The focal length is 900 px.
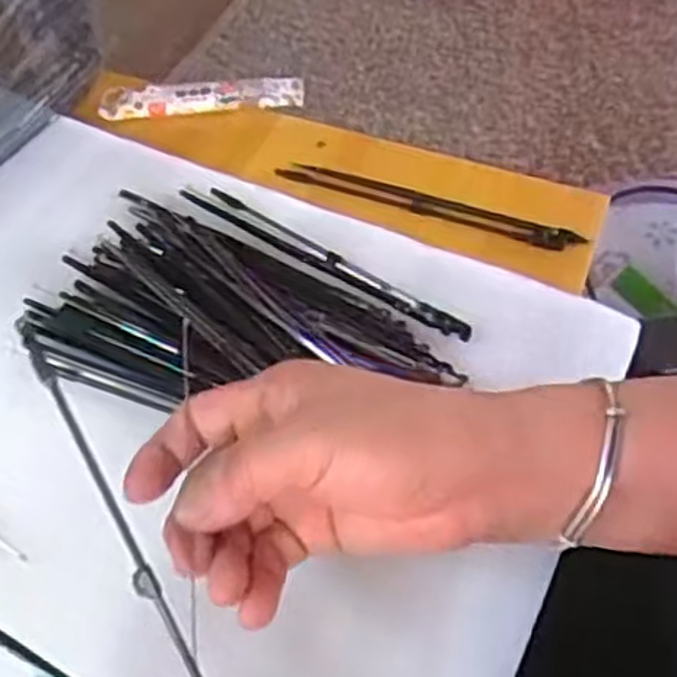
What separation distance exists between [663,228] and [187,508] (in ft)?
2.011

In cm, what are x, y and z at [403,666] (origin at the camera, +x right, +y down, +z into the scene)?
(2.4, 12.3, 35.5)

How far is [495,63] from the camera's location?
1417 mm

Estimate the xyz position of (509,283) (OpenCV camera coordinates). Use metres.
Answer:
(0.089, -0.029, 0.473)

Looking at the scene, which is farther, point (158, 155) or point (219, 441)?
point (158, 155)

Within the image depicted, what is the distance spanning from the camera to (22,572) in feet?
1.255

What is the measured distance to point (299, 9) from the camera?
1.567m

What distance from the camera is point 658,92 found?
134.7 cm

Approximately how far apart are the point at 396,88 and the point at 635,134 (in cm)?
35.8

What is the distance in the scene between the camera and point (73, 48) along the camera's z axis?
0.571m

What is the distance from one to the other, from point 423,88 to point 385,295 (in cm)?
97.7

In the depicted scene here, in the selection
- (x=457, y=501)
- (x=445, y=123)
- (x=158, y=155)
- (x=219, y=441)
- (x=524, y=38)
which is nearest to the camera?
(x=457, y=501)

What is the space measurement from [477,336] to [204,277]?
0.140 metres

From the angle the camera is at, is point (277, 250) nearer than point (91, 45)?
Yes

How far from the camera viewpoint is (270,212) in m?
0.510

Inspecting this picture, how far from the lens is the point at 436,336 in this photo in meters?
0.450

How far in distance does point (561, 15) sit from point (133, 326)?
1.260m

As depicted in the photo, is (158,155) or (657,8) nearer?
(158,155)

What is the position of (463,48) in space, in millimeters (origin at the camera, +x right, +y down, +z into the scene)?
(206, -476, 1455)

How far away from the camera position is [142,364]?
43.7cm

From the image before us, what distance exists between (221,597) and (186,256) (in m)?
0.204

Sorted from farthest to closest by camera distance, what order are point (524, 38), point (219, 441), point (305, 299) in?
1. point (524, 38)
2. point (305, 299)
3. point (219, 441)

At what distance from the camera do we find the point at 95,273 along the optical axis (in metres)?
0.474
